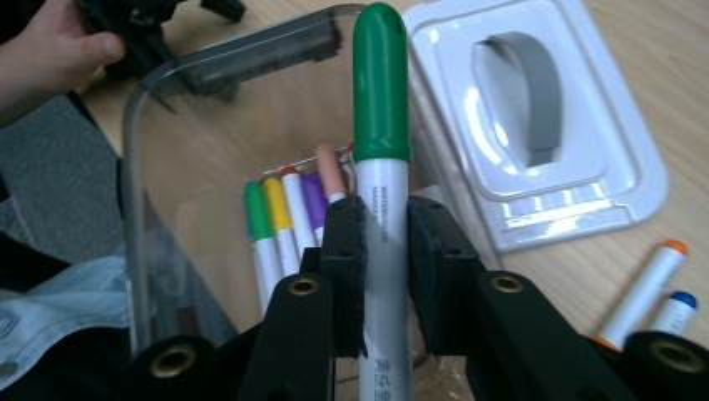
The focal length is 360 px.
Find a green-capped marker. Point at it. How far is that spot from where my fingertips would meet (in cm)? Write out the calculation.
Where the fingertips would meet: pixel (382, 221), depth ≈ 11.2 cm
Green-capped marker: pixel (382, 141), depth ≈ 9.9 cm
Ahead = object depth − fingertip depth = 9.9 − 11.2 = -1.3 cm
Right of the fingertips ≈ -0.1 cm
Down from the fingertips ≈ -2.3 cm
Total distance = √(ahead² + right² + down²) = √((-1.3)² + (-0.1)² + (-2.3)²) = 2.6 cm
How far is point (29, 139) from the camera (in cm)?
119.2
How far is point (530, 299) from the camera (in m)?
0.066
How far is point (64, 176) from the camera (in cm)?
112.7
